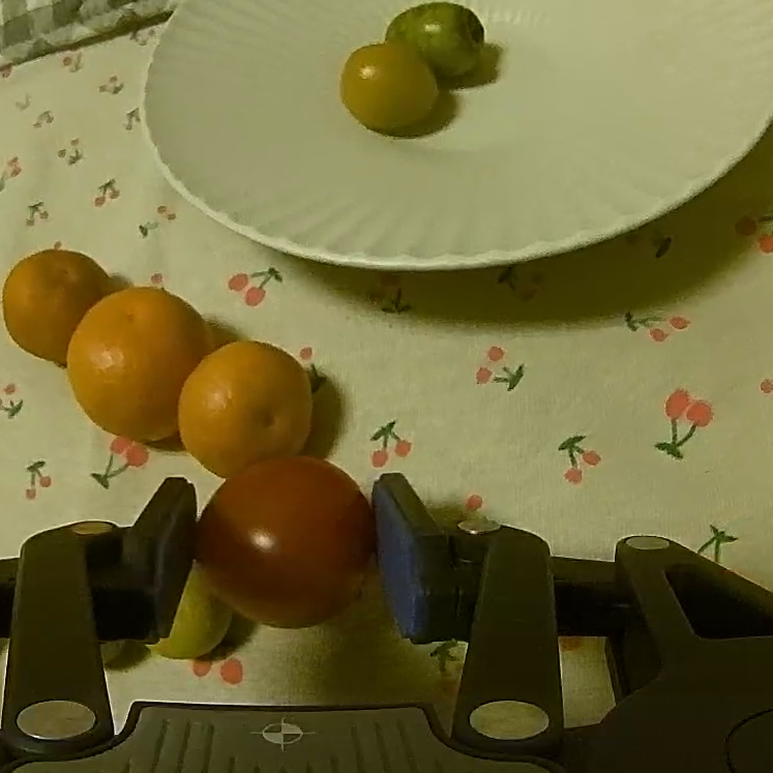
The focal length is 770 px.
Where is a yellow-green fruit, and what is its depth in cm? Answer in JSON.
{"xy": [200, 627], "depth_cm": 16.9}
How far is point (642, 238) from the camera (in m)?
0.20
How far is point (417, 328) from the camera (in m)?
0.21
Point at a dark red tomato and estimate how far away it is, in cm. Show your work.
Position in the image: (286, 539)
Opposite edges: (286, 458), (286, 627)
Apparent size = 627 - 458 = 169 px
Actual size ≈ 3.0 cm
Depth = focal length · actual size / apparent size = 770 · 3.0 / 169 = 13.7 cm
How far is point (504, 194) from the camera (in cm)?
20.3
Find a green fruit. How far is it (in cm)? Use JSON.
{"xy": [447, 34], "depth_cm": 24.4}
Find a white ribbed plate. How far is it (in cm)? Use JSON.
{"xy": [636, 25], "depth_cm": 23.4}
